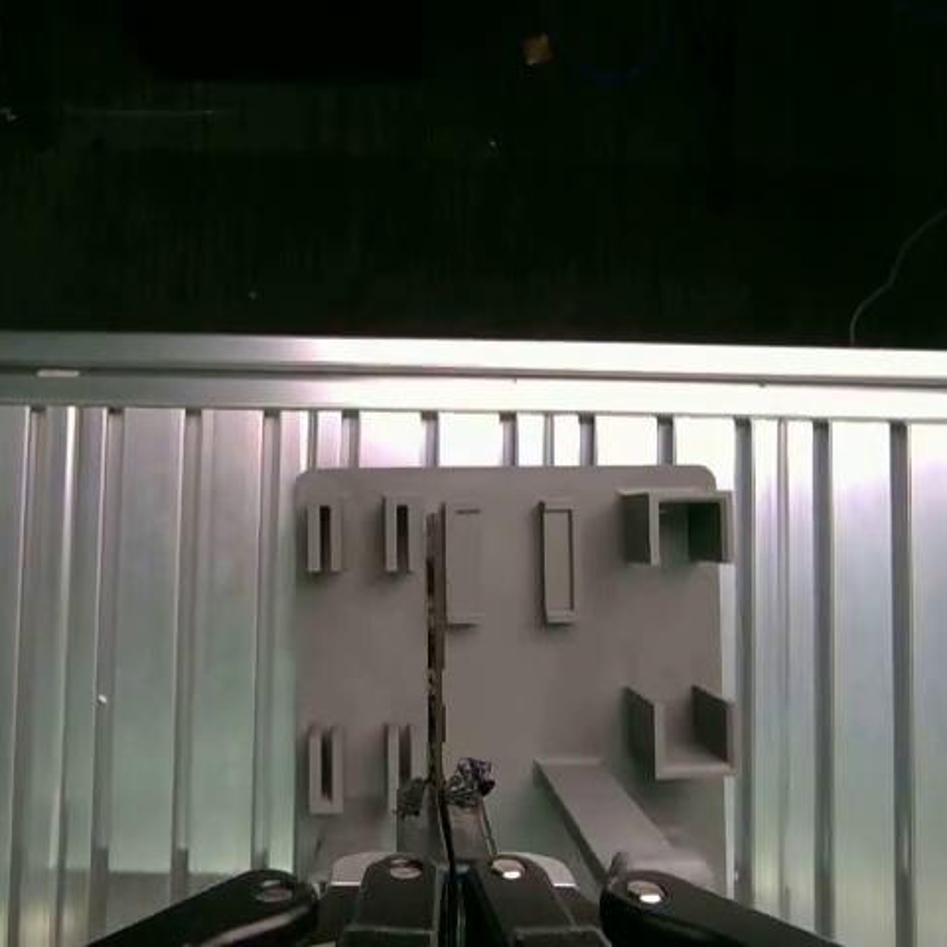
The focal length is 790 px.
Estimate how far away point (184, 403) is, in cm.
39.1
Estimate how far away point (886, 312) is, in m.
1.178
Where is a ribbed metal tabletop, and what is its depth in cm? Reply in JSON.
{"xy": [156, 654], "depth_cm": 38.6}
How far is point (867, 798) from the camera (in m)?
0.382
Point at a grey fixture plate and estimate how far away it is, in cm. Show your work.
Position in the image: (519, 681)
Endpoints: (299, 676), (719, 673)
Size in the image = √((719 − 299)² + (676 − 673)²) = 420 px
Actual size ≈ 20.4 cm
Distance from the camera = focal length × actual size / size in the image = 790 × 20.4 / 420 = 38.4 cm
